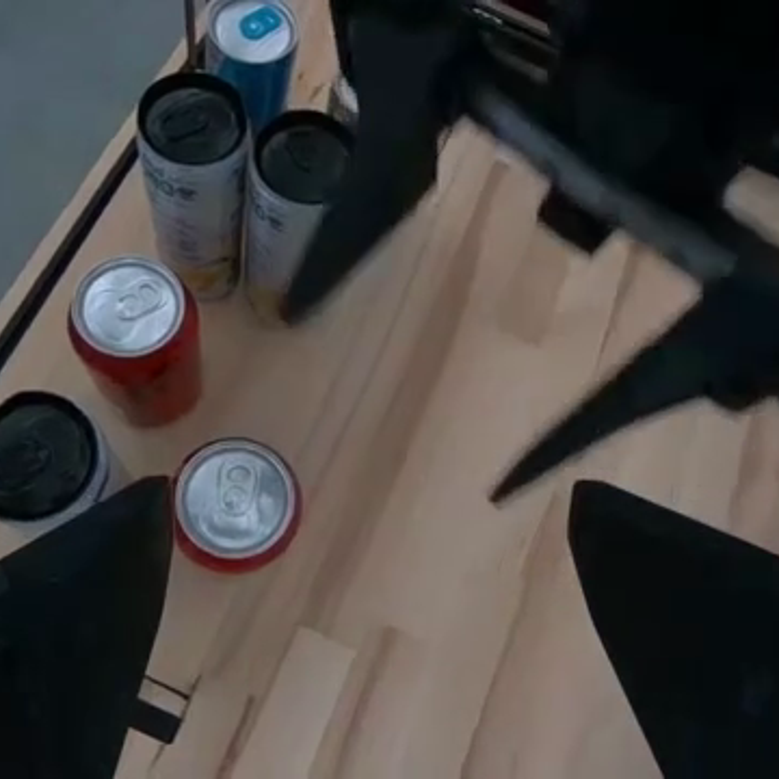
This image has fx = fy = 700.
- If the red can located at (232, 503) were shoved sideways into the black-topped can located at (35, 459), which side of the red can located at (232, 503) would take the hit, right or left, as the camera sees it?
- Left.
- Suppose the gripper grabbed at its current spot and missed the red can located at (232, 503); from the camera's view, was the red can located at (232, 503) to the left or right of the miss?
- Left.
- Could a small leftward step, from the camera's view, help line the gripper up with the black-topped can located at (35, 459)?
- Yes.
